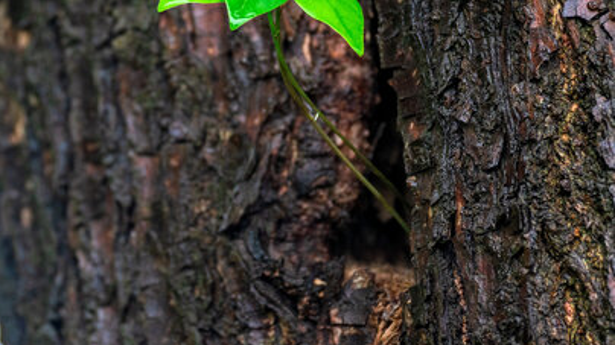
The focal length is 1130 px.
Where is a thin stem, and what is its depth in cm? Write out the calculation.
Location: (320, 129)
Edge pixels: (268, 14), (407, 231)
Apparent size = √((407 - 268)² + (231 - 14)²) = 258 px
True size ≈ 11.0 cm
Distance = focal length × true size / apparent size = 1130 × 11.0 / 258 = 48.2 cm
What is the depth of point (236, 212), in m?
0.491
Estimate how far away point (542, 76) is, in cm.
41.4
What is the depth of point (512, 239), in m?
0.416
